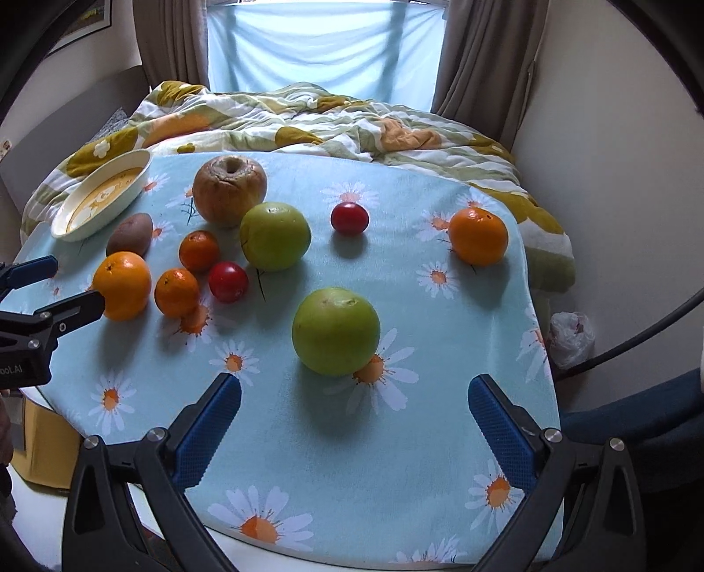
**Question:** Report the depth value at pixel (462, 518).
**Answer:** ~115 millimetres

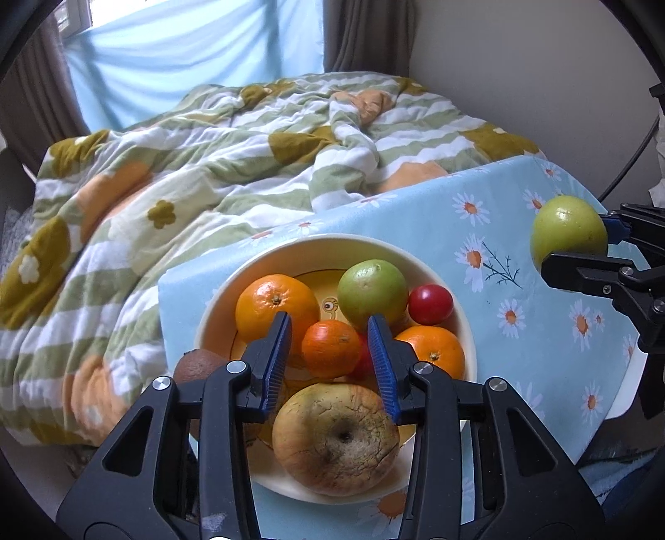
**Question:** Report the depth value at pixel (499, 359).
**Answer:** ~178 millimetres

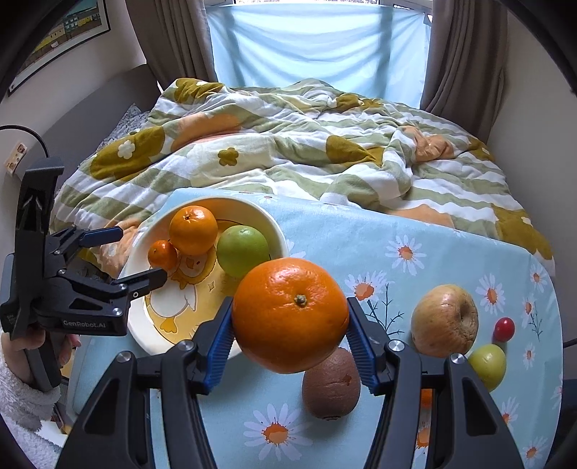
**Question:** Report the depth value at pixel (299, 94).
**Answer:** ~872 millimetres

